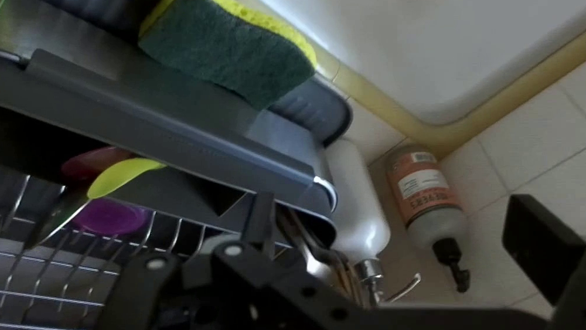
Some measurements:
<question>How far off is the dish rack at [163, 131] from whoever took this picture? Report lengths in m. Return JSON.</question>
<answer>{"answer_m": 0.291}</answer>
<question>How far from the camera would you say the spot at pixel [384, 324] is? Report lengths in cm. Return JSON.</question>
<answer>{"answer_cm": 7.9}</answer>
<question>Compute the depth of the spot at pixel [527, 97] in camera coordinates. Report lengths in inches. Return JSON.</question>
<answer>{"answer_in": 20.1}</answer>
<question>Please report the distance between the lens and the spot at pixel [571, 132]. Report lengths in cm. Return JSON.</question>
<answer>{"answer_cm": 45.6}</answer>
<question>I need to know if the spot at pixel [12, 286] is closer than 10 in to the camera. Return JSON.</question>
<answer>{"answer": false}</answer>
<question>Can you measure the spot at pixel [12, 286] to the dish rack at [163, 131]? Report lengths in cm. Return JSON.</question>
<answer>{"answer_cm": 38.1}</answer>
